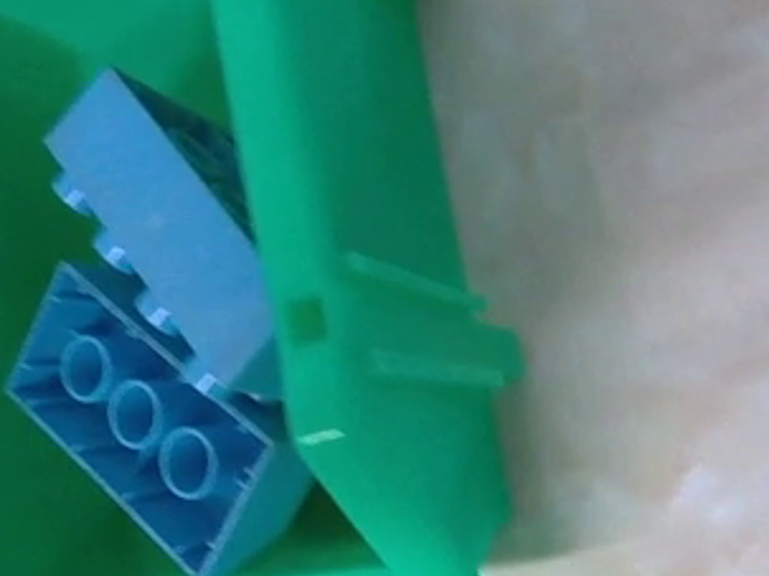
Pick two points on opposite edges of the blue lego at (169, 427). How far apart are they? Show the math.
Physical size: about 6.8 cm
Edges: (43, 301), (278, 536)
Apparent size = sqrt((278 - 43)^2 + (536 - 301)^2) = 332 px
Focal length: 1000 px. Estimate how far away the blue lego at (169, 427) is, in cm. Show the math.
Depth = focal length * physical size / apparent size = 1000 * 6.8 / 332 = 20.5 cm
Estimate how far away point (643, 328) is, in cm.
19.6
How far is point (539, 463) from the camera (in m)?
0.20
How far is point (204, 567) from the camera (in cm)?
17.8
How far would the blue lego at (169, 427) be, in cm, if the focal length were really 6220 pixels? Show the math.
Depth = focal length * physical size / apparent size = 6220 * 6.8 / 332 = 127.4 cm
